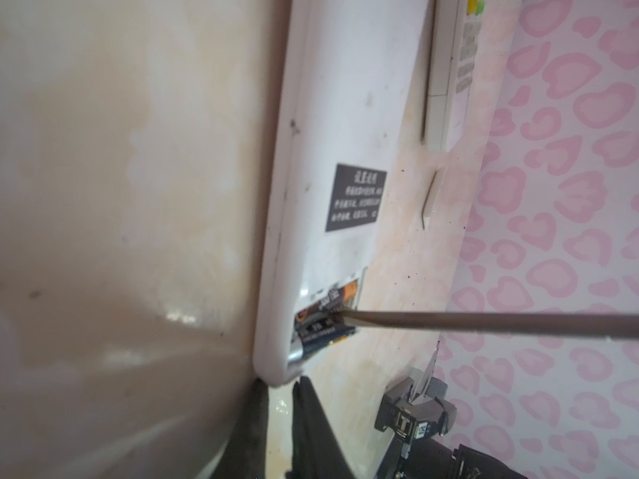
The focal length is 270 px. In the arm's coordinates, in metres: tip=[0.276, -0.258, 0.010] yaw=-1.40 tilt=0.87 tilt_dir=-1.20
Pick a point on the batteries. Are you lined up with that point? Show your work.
Batteries: at (325, 315)
Spot straight below the gripper: (263, 383)
Error right in the image: about 0.017 m
Error up in the image: about 0.024 m
Image right, in the arm's axes = (cos(yaw), sin(yaw)) = (cos(-1.40), sin(-1.40)) = (0.170, -0.985)
Image up, in the arm's axes = (-sin(yaw), cos(yaw)) = (0.985, 0.170)
Move = error right * image right + error up * image up = 0.017 * (0.170, -0.985) + 0.024 * (0.985, 0.170) = (0.027, -0.013) m
Goal = tip + move = (0.276, -0.258) + (0.027, -0.013) = (0.303, -0.271) m
Length of the move = sqrt(0.027^2 + (-0.013)^2) = 0.030 m
Lined up (within 0.02 m)? 0.030 >= 0.02, so no
